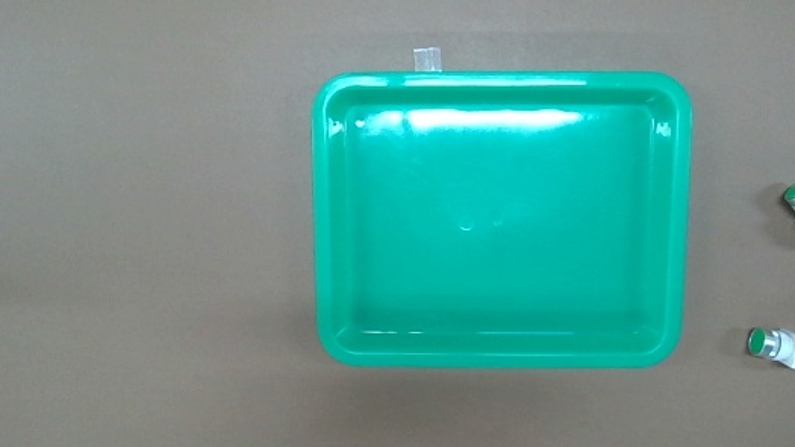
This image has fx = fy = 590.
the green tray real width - 340 mm
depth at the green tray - 512 mm
